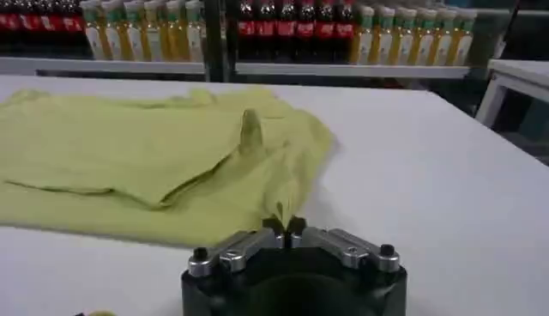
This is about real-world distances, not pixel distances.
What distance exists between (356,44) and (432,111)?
2.198 feet

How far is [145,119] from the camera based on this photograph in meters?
0.412

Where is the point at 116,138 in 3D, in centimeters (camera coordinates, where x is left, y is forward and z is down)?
(21.1, 36.9, -3.2)

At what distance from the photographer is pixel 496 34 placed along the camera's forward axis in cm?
95.8

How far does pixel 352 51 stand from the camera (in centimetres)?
107.4

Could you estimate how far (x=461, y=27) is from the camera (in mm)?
1030

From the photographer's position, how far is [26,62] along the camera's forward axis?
1.026 meters

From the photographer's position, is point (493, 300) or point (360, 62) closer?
point (493, 300)

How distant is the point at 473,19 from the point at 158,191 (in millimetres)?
1234

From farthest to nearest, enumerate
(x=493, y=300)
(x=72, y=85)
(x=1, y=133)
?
1. (x=72, y=85)
2. (x=1, y=133)
3. (x=493, y=300)

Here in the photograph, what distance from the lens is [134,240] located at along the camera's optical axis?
8.79 inches

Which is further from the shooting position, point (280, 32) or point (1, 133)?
point (280, 32)

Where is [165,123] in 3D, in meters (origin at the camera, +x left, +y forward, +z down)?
(0.160, 0.403, -0.057)

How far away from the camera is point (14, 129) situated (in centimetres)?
38.2

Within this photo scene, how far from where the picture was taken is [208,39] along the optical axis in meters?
0.931

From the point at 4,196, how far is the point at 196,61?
898mm

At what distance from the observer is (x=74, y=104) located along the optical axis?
455 millimetres

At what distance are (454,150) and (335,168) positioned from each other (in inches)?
6.65

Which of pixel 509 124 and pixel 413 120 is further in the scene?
pixel 509 124

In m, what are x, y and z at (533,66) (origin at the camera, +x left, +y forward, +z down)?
(-0.782, 0.863, -0.297)

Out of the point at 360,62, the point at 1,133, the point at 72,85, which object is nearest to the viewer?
the point at 1,133

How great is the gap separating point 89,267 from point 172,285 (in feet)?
0.207

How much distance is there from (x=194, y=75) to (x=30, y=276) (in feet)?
3.769
